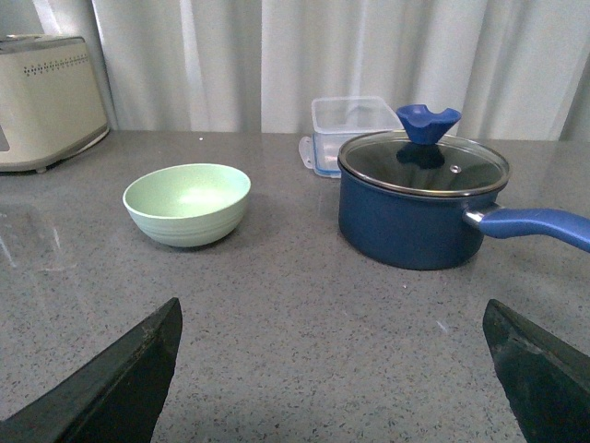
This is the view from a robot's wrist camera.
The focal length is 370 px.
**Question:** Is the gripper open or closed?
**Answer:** The gripper is open, with its two fingers spread wide apart.

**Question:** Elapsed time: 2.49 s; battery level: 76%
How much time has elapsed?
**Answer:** The elapsed time is 2.49 s.

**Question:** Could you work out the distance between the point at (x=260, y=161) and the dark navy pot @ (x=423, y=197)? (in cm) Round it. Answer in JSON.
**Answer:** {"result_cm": 36}

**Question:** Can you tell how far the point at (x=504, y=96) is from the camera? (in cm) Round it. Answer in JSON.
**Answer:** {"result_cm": 68}

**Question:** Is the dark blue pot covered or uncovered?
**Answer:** The pot is covered, with its lid resting on top.

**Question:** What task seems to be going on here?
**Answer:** It looks like a kitchen handling task with a bowl and a pot, but the exact goal isn't clear from this photo.

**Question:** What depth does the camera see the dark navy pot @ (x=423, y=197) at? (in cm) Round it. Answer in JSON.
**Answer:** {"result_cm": 30}

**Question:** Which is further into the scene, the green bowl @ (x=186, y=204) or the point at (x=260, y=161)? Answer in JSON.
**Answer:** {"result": "point at (x=260, y=161)"}

